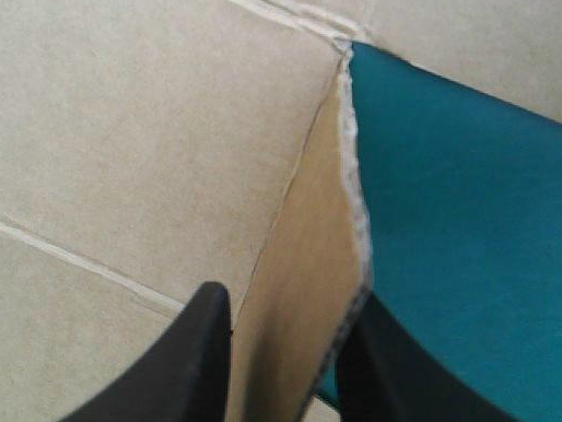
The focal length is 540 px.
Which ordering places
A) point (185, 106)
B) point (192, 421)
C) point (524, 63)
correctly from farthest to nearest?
point (185, 106) > point (524, 63) > point (192, 421)

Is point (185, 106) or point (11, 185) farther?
point (11, 185)

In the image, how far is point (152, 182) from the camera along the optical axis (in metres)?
0.164

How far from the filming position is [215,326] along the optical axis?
3.90 inches

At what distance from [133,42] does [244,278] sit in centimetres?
7.8

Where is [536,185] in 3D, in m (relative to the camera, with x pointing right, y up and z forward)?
(0.065, 0.007, 0.140)

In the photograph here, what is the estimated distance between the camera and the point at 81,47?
15.1 cm

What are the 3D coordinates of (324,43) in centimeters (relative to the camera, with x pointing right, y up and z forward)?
(1.1, 4.3, 13.6)

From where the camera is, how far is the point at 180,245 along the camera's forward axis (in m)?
0.172

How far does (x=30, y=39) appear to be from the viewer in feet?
0.503

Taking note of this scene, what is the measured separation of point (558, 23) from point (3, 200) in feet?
0.559

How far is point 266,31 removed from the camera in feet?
0.451

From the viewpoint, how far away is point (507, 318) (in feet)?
0.520

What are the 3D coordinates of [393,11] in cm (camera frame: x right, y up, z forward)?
(2.7, 4.8, 12.9)

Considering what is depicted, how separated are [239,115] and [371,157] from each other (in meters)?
0.038

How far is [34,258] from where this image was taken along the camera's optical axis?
0.616 feet

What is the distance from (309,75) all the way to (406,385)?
8.6 cm

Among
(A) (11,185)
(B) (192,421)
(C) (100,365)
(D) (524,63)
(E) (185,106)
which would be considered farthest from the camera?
(C) (100,365)

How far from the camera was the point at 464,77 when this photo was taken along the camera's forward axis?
0.132 metres

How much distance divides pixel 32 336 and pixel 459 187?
161 mm

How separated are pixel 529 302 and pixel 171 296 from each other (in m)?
0.109

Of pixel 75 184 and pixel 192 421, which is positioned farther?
pixel 75 184

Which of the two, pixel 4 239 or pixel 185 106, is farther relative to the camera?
pixel 4 239
